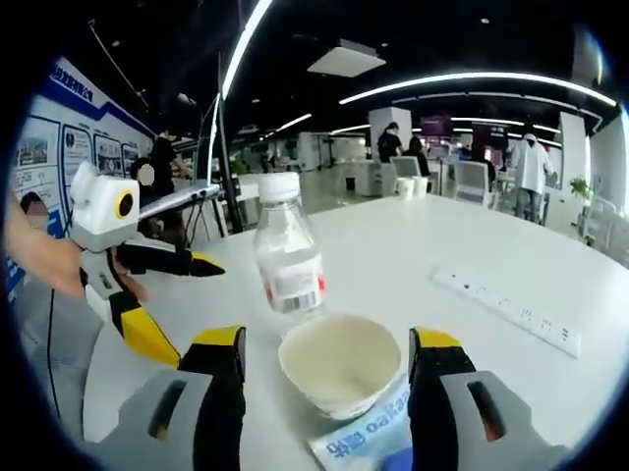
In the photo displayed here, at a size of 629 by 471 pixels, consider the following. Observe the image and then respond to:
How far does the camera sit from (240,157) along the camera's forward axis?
450.3 cm

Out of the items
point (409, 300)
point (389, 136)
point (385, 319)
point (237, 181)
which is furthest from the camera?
point (389, 136)

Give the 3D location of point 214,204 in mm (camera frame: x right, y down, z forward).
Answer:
(-830, -260, 1395)

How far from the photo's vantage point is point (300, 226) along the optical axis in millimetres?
159

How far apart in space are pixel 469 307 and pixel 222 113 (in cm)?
74.6

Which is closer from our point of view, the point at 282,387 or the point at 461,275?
the point at 282,387

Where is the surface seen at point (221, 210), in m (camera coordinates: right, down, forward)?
(-0.865, -0.239, 1.576)

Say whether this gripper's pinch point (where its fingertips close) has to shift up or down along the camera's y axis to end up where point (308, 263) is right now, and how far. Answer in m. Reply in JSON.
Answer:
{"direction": "up", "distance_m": 0.036}

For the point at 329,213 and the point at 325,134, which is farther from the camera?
the point at 325,134

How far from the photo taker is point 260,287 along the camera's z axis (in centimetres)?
31.4

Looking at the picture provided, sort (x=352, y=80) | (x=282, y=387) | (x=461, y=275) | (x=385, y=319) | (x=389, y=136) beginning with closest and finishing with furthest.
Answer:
1. (x=282, y=387)
2. (x=385, y=319)
3. (x=461, y=275)
4. (x=389, y=136)
5. (x=352, y=80)

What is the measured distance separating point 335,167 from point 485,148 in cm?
348.7

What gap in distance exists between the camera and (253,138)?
4.447 meters

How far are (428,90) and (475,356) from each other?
5.726 metres

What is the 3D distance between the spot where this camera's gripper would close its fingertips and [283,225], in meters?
0.082

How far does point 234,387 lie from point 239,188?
0.650 metres

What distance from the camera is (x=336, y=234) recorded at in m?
0.500

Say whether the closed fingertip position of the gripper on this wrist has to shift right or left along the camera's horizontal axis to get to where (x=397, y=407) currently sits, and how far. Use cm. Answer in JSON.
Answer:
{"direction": "right", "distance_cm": 4.4}

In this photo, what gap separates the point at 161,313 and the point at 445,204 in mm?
891

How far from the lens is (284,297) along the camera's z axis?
16.2cm

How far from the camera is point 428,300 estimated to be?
0.251m

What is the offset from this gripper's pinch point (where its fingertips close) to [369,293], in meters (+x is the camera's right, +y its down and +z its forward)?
(0.051, 0.023, 0.156)

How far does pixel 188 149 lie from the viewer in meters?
3.759

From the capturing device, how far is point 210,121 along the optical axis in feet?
1.357

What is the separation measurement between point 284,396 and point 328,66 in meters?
3.671

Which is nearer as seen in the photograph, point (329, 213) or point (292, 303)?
point (292, 303)

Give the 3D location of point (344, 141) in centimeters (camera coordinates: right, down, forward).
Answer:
(49.9, -248.4, 487.3)
